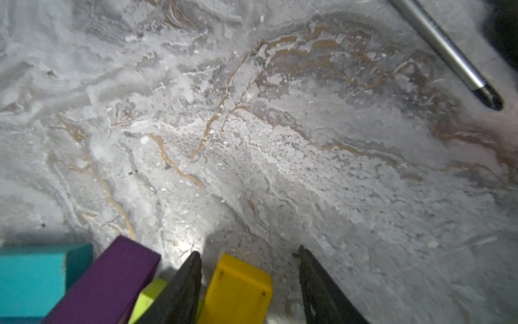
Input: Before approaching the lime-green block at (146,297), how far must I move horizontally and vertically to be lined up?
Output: 4.9 centimetres left; 0.3 centimetres down
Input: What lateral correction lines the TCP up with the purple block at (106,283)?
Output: 6.8 centimetres left
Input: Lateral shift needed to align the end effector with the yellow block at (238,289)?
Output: 0.6 centimetres left
